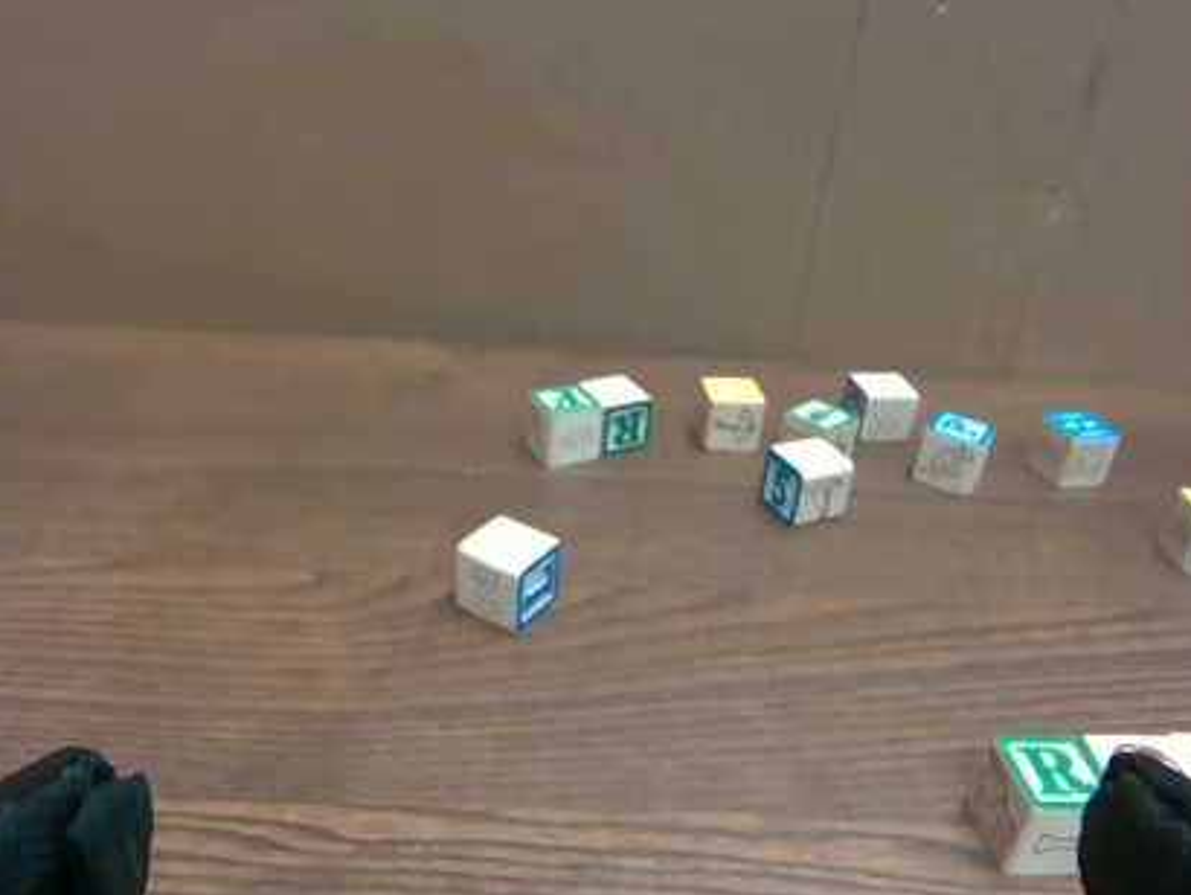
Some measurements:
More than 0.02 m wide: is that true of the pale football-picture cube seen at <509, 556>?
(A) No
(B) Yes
B
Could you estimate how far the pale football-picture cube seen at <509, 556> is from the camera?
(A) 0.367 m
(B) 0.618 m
A
